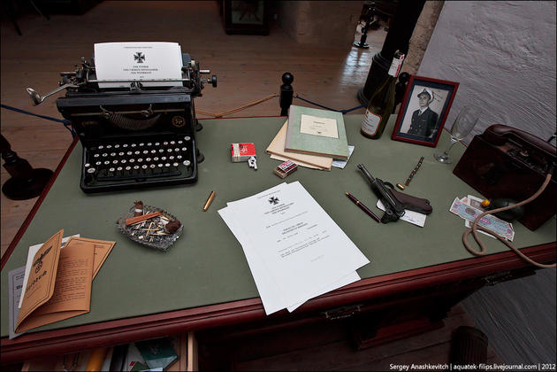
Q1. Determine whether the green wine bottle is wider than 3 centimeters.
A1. Yes

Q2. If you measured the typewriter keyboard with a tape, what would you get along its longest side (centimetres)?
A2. About 27.1 centimeters

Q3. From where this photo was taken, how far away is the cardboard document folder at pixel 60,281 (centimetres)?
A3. About 56.8 centimeters

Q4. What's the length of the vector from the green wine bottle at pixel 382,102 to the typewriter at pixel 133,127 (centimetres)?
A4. About 68.7 centimeters

